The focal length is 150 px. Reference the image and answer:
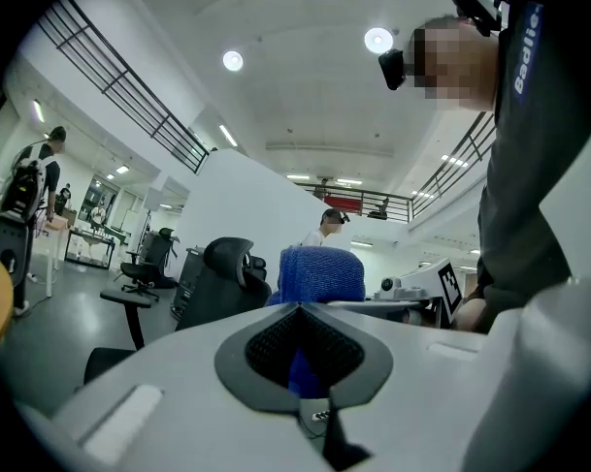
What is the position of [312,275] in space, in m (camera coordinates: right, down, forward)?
(0.015, 0.035, 0.126)

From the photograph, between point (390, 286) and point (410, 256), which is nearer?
point (390, 286)

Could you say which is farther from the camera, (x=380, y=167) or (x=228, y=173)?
(x=380, y=167)

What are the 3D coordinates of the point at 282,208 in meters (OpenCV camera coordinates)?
(-0.229, -0.494, 2.620)

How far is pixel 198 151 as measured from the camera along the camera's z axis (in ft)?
11.316

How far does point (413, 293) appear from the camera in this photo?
13.3 centimetres

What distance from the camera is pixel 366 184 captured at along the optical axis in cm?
690.4

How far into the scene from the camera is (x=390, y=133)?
397.4 centimetres

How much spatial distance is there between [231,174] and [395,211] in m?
5.057

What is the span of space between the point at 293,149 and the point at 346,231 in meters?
5.415

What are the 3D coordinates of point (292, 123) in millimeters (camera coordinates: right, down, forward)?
(-126, -4404, 4882)

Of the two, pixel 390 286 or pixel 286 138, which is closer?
pixel 390 286

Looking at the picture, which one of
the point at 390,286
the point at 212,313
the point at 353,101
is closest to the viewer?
the point at 390,286

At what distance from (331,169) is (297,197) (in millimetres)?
5248

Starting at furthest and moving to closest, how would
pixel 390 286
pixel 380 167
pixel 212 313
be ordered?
1. pixel 380 167
2. pixel 212 313
3. pixel 390 286

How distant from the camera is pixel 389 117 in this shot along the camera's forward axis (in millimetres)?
3447

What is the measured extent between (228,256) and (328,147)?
6.500 m

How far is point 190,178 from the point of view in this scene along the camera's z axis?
331.2 centimetres

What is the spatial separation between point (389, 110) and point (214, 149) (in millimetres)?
5621

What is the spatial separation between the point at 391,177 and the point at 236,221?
6592 millimetres

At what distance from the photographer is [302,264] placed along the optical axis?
0.131 meters

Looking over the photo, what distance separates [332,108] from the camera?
3866mm

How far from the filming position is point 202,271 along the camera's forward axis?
669 millimetres
